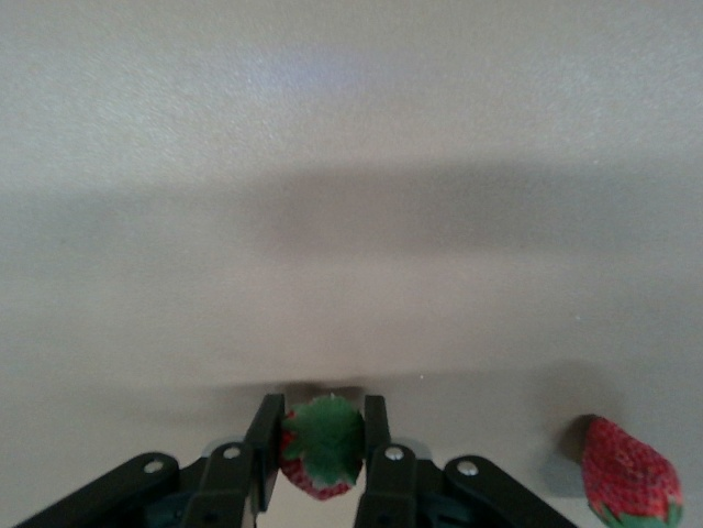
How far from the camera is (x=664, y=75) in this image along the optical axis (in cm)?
13.5

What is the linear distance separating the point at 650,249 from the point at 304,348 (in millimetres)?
130

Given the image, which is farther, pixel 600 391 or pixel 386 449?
pixel 600 391

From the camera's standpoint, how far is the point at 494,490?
0.330ft

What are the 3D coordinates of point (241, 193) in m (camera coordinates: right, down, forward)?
(-0.039, -0.025, 0.145)

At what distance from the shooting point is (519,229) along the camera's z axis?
0.15m

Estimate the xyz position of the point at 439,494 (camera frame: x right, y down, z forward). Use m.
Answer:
(0.022, 0.058, 0.107)

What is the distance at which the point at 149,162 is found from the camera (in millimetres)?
142

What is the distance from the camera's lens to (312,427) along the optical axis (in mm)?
136

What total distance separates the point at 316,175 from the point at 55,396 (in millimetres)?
134

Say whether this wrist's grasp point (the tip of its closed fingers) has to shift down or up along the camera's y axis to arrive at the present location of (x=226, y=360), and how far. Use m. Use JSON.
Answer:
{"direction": "up", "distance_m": 0.024}

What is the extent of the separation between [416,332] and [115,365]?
115 mm

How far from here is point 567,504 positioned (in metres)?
0.18

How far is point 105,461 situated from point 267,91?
158 mm

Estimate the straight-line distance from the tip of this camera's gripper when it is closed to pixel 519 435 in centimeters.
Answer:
7.8

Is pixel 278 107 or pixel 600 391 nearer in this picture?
pixel 278 107

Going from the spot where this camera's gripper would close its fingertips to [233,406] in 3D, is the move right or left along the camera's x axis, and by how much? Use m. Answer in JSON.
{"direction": "left", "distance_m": 0.036}

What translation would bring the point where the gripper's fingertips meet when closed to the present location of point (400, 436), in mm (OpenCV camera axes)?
(29, 8, 6)

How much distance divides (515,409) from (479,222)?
77 millimetres

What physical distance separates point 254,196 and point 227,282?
3.3 cm

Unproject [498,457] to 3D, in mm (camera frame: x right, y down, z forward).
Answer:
(59, 78, 172)

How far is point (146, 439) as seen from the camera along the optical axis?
16.9cm

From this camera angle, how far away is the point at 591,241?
0.490 ft

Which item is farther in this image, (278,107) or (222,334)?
(222,334)

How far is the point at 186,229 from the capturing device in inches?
5.82
